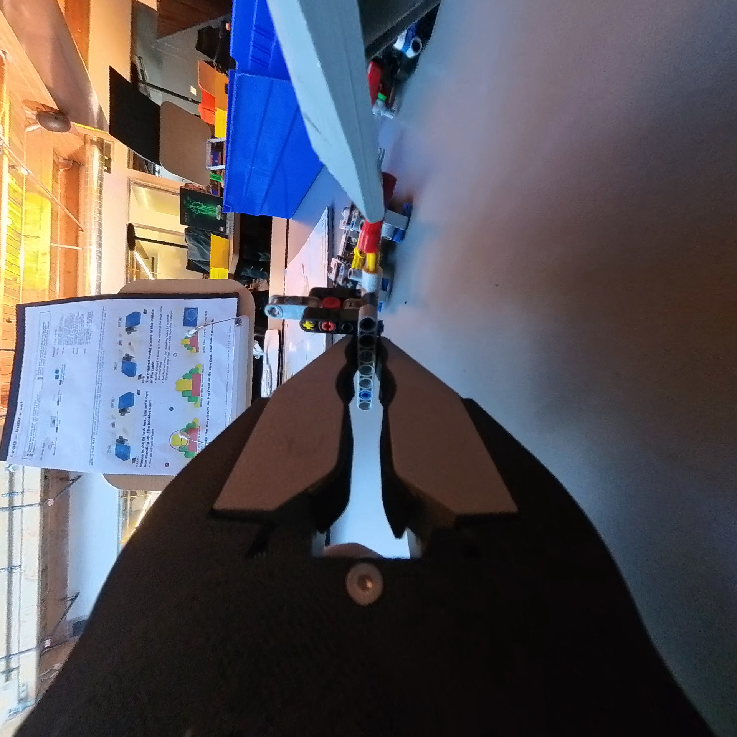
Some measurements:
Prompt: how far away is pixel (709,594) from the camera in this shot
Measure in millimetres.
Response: 76 mm

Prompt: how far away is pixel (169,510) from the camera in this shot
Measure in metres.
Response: 0.064 m

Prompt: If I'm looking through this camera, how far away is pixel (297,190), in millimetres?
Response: 422 mm

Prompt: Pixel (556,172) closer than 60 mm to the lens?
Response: Nope

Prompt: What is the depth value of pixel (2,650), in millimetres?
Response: 4474 mm

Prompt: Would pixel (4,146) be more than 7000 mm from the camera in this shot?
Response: Nope

